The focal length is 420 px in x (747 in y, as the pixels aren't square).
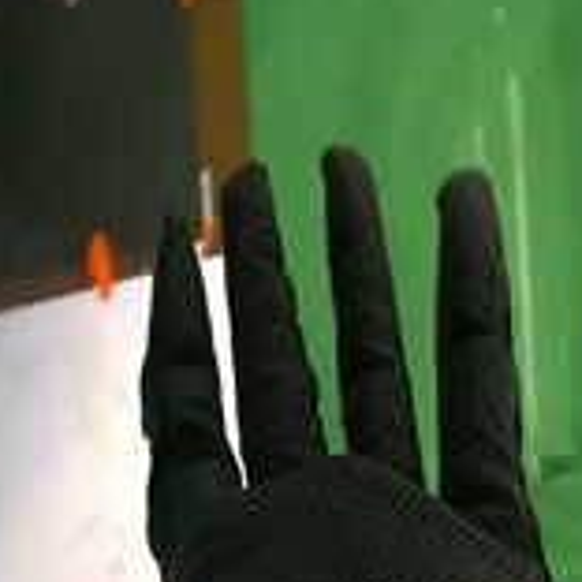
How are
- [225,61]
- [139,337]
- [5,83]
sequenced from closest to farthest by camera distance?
[5,83] < [139,337] < [225,61]

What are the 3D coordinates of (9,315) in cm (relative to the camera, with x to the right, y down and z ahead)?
(-11.2, 0.5, 18.0)

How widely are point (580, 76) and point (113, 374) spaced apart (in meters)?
1.276

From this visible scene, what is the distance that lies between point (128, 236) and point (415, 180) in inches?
41.45

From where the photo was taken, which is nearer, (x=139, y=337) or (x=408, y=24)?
(x=139, y=337)

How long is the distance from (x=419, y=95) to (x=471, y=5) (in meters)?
0.198

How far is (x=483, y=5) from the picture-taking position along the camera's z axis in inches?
43.85

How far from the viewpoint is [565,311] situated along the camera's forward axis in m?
1.118

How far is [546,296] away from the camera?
3.698 feet

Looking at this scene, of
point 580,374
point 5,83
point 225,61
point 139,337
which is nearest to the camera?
point 5,83

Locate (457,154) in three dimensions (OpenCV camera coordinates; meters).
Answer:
(0.475, -0.219, 1.155)

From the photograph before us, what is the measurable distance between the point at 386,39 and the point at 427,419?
2.097ft

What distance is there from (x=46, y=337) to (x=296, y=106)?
43.49 inches

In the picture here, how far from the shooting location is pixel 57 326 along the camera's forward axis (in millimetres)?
203

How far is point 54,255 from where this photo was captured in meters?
0.201

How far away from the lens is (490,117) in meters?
1.129

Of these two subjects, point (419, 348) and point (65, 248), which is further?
point (419, 348)

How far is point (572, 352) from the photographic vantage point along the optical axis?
1.125 meters

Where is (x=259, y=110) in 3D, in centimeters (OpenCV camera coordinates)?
(-9.1, -30.5, 127.0)

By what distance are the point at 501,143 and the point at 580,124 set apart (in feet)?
0.704

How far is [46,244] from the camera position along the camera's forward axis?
0.647ft

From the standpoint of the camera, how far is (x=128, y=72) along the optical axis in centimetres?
26.1
